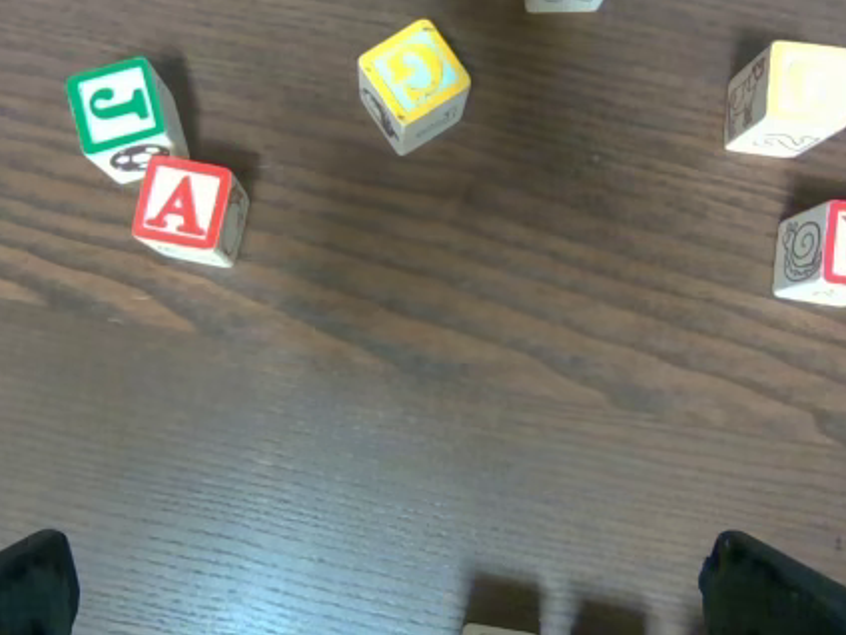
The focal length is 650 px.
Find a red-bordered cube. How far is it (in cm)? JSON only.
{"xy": [194, 202], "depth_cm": 22.3}
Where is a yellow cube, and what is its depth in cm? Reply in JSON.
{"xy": [793, 88], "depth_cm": 22.6}
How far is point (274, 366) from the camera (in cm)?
25.0
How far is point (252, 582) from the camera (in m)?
0.243
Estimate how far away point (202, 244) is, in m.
0.222
